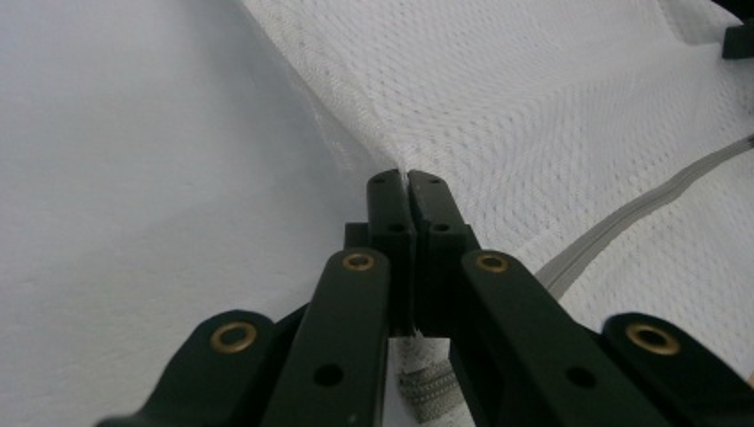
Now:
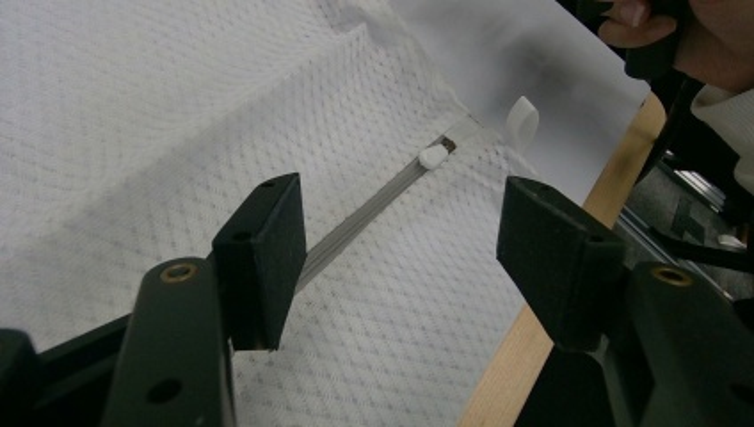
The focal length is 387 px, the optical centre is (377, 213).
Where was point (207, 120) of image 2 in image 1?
[569, 91]
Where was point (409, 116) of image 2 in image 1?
[689, 140]
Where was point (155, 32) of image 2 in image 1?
[530, 17]
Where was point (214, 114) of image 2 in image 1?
[573, 89]
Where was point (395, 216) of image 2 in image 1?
[685, 211]
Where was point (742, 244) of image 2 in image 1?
out of view
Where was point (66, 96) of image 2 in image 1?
[485, 43]
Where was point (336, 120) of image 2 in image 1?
[642, 124]
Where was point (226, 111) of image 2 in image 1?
[580, 89]
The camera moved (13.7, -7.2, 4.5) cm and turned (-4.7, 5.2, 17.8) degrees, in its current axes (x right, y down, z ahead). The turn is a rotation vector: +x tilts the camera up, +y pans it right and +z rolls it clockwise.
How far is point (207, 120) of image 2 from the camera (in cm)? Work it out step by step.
Match in image 1: (569, 91)
Lens distortion: small
Without the rotation = (569, 91) rotated by (4.7, -5.2, -17.8) degrees = (483, 12)
Parallax in x = 483 - 207 = 276 px
Pixels from centre = 483 - 377 = 106 px
Depth = (focal length * move right - pixels from centre * move ahead) / parallax = (387 * 13.7 - 106 * 4.5) / 276 = (5301.9 - 477) / 276 = 4824.9 / 276 = 17.5 cm
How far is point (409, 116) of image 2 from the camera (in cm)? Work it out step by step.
Match in image 1: (689, 140)
Lens distortion: small
Without the rotation = (689, 140) rotated by (4.7, -5.2, -17.8) degrees = (603, 28)
Parallax in x = 603 - 409 = 194 px
Pixels from centre = 603 - 377 = 226 px
Depth = (focal length * move right - pixels from centre * move ahead) / parallax = (387 * 13.7 - 226 * 4.5) / 194 = (5301.9 - 1017) / 194 = 4284.9 / 194 = 22.1 cm
